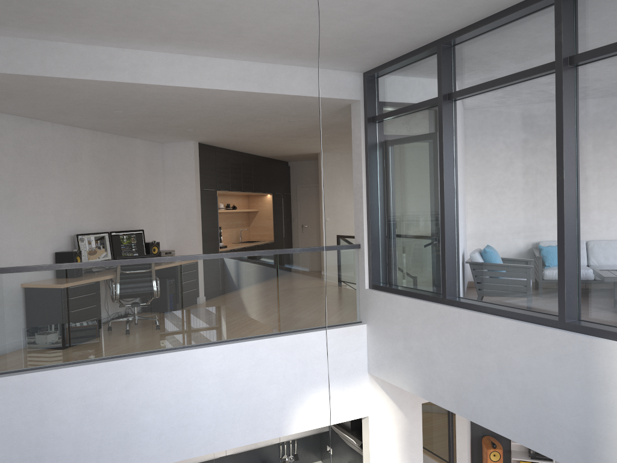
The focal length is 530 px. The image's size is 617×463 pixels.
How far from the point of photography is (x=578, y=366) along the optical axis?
143 inches

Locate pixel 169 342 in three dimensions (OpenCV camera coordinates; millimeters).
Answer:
(-1339, 1061, 5129)

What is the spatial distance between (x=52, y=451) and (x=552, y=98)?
497 centimetres

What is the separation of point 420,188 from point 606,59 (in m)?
2.10

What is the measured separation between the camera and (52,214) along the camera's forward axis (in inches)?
263

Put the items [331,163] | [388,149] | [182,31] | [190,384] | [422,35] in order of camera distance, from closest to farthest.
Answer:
[182,31] → [422,35] → [190,384] → [388,149] → [331,163]

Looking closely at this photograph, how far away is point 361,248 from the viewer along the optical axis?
6042 mm

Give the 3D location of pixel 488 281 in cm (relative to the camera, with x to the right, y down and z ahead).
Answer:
(154, 43, 456)

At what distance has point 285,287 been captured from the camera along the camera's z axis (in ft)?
18.6

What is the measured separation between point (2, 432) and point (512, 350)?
4.20 meters

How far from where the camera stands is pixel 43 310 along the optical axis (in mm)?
4639

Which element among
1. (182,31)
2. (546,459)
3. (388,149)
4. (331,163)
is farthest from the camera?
(331,163)

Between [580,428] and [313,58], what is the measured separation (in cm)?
392

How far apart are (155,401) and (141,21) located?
3.33 metres

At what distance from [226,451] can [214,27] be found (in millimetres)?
5707

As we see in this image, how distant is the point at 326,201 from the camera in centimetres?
1133

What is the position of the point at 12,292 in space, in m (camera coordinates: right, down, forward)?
(-2.51, 0.51, 4.53)

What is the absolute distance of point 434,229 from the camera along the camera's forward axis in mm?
5164

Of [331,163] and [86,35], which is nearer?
[86,35]

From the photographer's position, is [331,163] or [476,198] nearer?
[476,198]

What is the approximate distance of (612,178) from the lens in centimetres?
354

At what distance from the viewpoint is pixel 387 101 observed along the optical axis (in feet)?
18.8

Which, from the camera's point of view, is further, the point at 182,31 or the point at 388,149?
the point at 388,149
